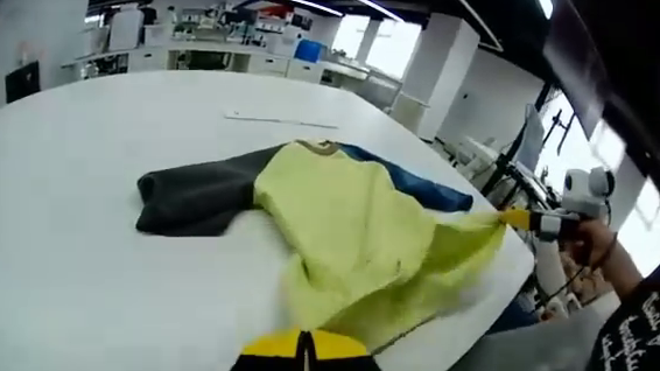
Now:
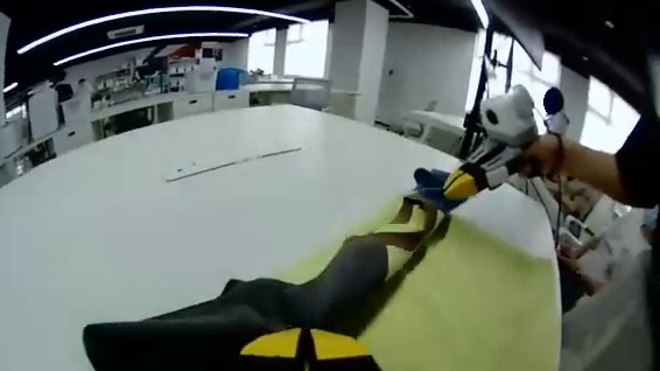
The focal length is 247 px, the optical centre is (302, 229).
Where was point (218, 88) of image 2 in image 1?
[297, 56]
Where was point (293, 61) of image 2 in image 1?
[377, 53]
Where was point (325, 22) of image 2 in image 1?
[418, 28]
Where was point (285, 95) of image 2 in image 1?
[357, 82]
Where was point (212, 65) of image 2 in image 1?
[297, 33]
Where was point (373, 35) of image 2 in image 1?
[459, 56]
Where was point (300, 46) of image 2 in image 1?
[388, 41]
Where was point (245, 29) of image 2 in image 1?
[340, 9]
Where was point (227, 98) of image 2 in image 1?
[302, 68]
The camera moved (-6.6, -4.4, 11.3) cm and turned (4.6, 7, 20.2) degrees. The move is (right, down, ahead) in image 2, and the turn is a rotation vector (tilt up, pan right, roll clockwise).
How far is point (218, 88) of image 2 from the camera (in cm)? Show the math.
Match in image 1: (297, 56)
Lens distortion: too large to triangulate
Depth by eye: about 213.7 cm
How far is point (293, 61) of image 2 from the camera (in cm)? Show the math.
Match in image 1: (377, 53)
Lens distortion: too large to triangulate
Depth by eye: about 474.7 cm
